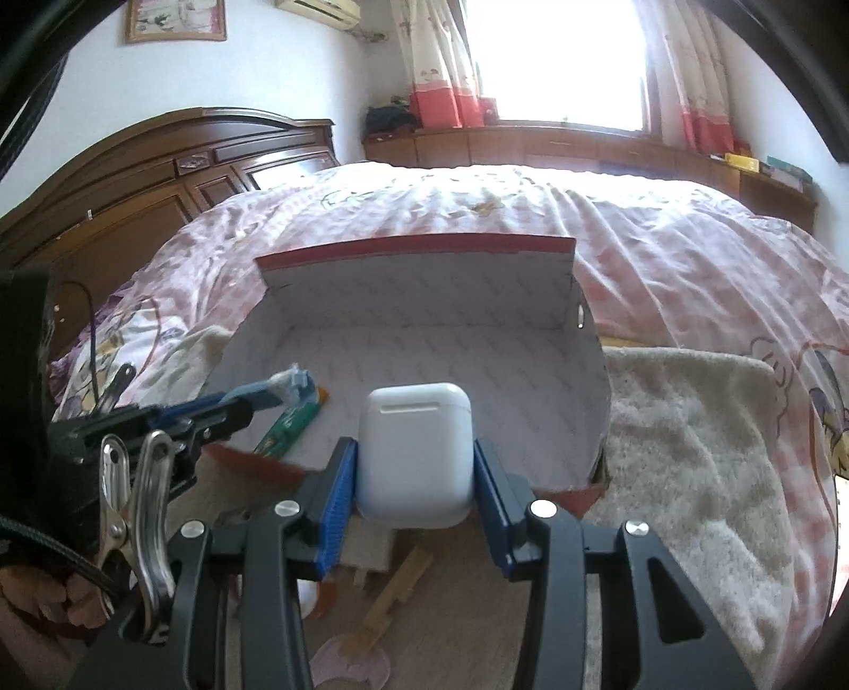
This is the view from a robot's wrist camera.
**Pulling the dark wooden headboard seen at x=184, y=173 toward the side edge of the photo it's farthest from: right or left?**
right

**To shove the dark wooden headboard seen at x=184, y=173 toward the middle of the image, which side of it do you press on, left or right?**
left

